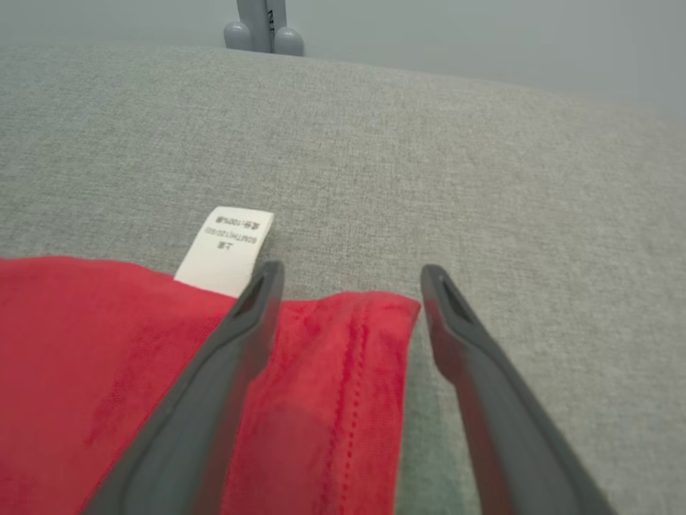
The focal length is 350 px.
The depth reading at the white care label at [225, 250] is 120 millimetres.
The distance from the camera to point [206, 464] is 59 millimetres.
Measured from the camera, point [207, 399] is 65 millimetres away.
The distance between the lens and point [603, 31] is 395 millimetres.
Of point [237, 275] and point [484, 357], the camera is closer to point [484, 357].
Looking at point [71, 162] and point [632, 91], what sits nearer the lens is point [71, 162].
